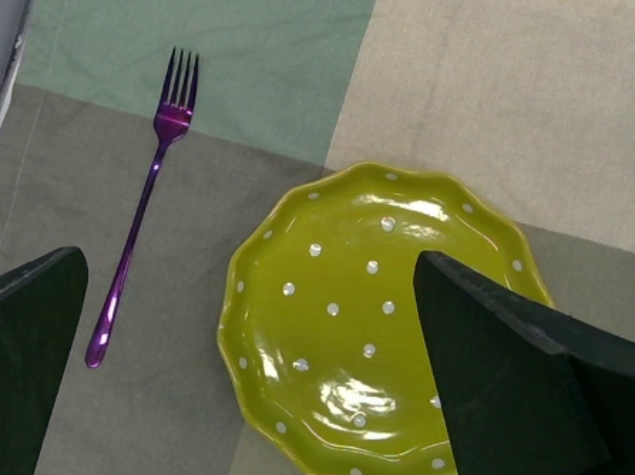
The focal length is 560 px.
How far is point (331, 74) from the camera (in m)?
0.356
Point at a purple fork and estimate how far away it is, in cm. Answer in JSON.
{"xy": [137, 225], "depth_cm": 35.8}
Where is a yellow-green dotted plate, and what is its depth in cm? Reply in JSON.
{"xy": [383, 322], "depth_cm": 33.8}
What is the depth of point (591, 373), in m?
0.068
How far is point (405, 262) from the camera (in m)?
0.339
